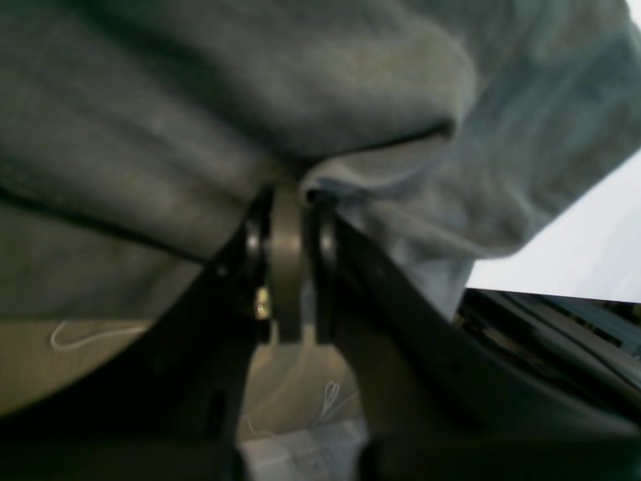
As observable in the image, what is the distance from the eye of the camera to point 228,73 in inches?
3.92

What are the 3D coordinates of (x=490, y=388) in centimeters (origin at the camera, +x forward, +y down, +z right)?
(5.6, 2.2, 2.5)

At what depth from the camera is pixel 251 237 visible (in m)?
0.090

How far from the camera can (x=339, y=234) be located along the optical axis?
0.308ft

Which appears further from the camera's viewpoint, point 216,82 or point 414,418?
point 216,82

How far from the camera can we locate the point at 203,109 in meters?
0.102

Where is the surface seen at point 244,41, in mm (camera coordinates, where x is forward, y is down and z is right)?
(98, -54, -21)

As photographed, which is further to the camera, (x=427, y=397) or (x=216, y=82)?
(x=216, y=82)

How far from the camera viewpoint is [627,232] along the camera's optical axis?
28.2cm

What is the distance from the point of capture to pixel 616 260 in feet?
0.974

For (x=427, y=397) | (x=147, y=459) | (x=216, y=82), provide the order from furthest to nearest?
(x=216, y=82)
(x=427, y=397)
(x=147, y=459)

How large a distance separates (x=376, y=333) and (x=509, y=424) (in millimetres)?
28

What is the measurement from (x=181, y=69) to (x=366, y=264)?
0.233ft

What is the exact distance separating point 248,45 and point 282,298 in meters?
0.069

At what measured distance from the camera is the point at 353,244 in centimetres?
9.0

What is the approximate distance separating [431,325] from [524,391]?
17 mm

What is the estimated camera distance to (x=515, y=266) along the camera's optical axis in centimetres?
21.6

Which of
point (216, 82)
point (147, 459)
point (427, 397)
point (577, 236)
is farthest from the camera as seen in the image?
point (577, 236)

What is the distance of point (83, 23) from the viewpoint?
84 mm

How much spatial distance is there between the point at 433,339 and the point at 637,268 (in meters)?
0.371

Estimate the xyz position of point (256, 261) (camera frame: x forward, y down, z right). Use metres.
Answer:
(0.088, 0.005, -0.016)
